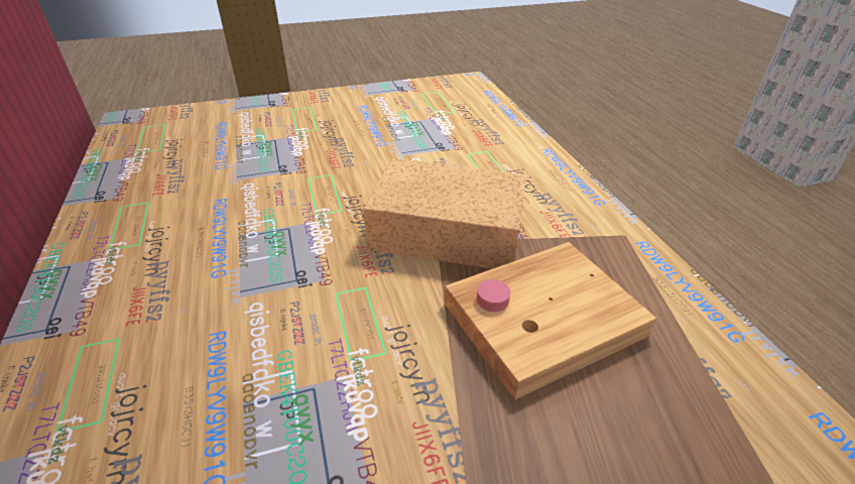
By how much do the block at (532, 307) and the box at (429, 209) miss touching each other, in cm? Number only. 0.8
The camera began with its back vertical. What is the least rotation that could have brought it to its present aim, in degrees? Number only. 39
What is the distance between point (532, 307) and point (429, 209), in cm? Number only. 14.7
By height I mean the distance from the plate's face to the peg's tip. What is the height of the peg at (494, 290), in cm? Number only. 1.2
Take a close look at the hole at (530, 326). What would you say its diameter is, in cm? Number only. 1.5
